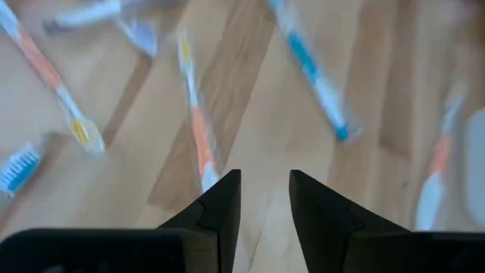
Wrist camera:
The gripper backs away from the blue-and-white toothbrush seen at 327,95 by moving to the left.
The photo shows the blue-and-white toothbrush seen at 327,95, relative to the orange-and-white toothbrush seen at 201,127, on the right.
